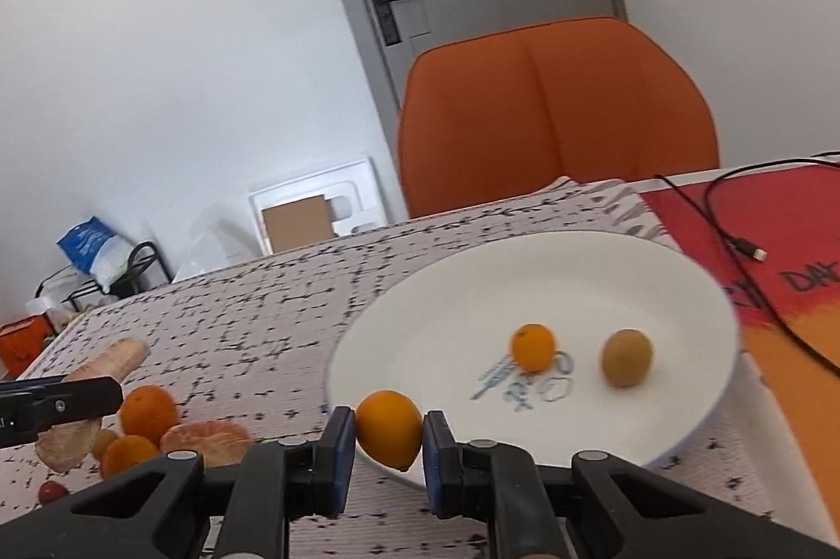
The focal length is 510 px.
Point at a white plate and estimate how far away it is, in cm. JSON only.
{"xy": [686, 285], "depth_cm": 23.5}
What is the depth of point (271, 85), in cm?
158.5
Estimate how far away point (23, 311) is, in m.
2.148
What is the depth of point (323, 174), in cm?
170.6
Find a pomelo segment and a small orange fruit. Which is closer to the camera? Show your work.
Pomelo segment: pixel (68, 445), depth ≈ 18.7 cm
Small orange fruit: pixel (389, 429), depth ≈ 13.2 cm
Comparison: 13.2 < 18.7
Answer: small orange fruit
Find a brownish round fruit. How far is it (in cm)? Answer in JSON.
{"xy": [628, 356], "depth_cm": 22.0}
